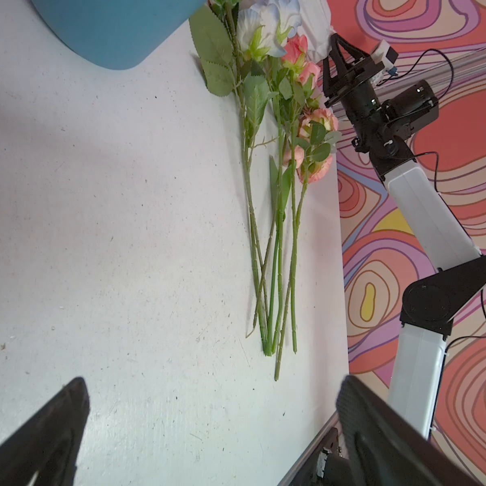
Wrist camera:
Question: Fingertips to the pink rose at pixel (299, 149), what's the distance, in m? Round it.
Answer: Approx. 0.42 m

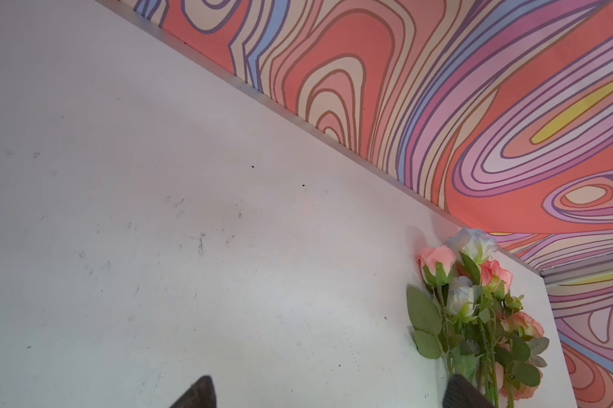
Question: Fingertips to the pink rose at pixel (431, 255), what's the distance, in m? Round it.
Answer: Approx. 0.37 m

